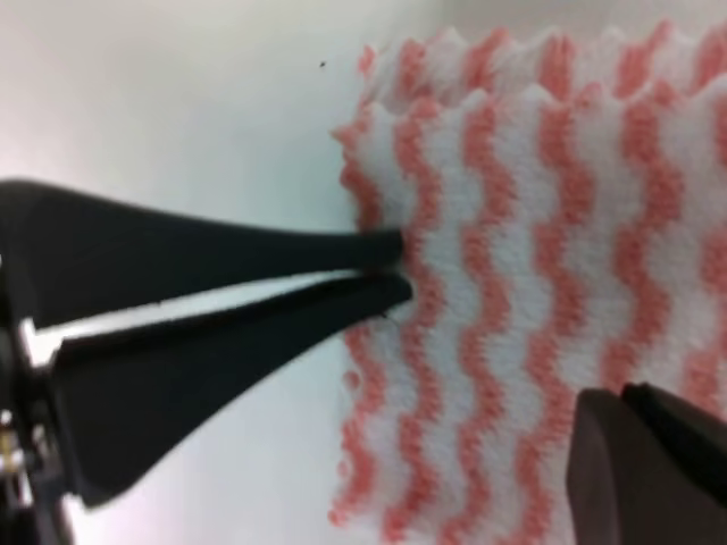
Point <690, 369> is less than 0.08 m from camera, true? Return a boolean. false
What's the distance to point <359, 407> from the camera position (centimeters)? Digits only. 17.1
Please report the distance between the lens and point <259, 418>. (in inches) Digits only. 7.5
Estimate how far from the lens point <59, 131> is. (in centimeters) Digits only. 20.1
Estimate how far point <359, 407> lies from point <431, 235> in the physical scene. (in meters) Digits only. 0.048
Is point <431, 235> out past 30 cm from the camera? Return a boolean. false
